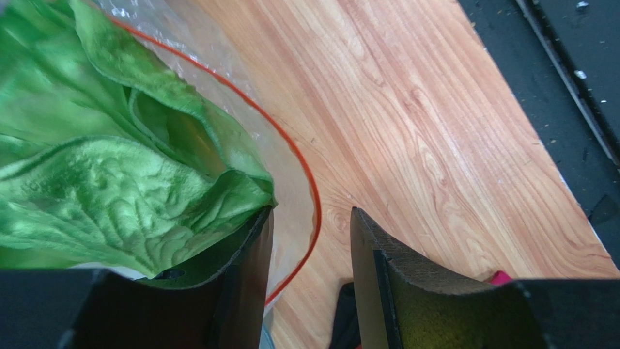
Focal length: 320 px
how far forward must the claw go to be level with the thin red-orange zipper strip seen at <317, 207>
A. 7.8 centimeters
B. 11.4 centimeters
A
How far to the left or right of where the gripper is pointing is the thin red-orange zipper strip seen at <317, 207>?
Right: 0.3 centimeters
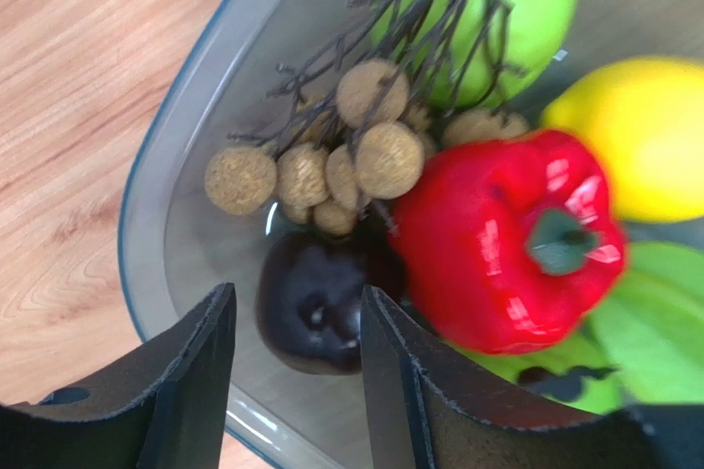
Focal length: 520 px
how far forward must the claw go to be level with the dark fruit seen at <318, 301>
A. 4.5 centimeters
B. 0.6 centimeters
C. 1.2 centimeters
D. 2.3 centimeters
D
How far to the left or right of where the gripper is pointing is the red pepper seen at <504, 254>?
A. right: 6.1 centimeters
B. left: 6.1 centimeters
A
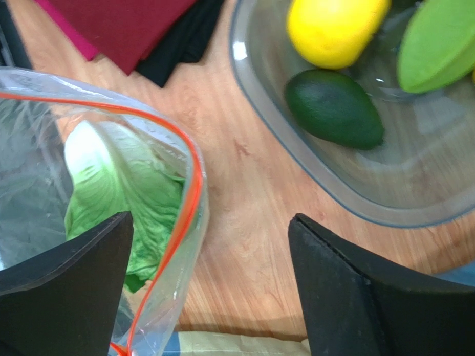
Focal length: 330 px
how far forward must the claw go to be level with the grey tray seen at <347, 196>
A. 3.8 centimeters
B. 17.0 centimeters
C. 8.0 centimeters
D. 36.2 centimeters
C
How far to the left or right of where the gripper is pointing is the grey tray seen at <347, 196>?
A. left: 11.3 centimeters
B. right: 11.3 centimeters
B
